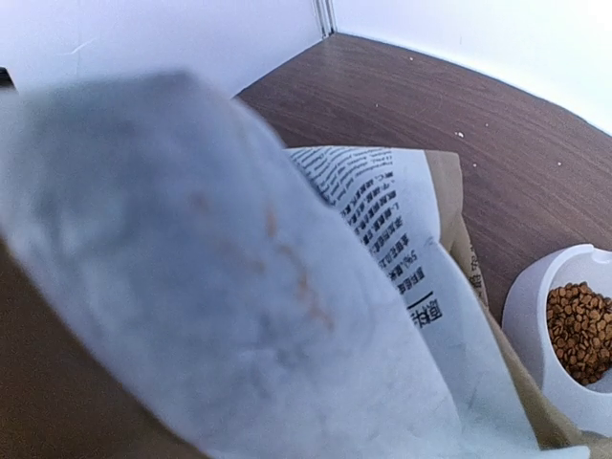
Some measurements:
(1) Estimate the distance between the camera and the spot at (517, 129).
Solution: 36.7 cm
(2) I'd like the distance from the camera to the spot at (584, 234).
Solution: 26.7 cm
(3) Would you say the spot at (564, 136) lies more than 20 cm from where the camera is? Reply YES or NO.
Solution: YES
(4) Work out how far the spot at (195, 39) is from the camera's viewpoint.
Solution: 46.2 cm
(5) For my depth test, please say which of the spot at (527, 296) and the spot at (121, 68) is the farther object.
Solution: the spot at (121, 68)
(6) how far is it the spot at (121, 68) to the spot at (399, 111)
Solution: 42.2 cm
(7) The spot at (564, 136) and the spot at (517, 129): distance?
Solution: 7.7 cm
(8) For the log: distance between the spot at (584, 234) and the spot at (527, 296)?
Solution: 14.3 cm
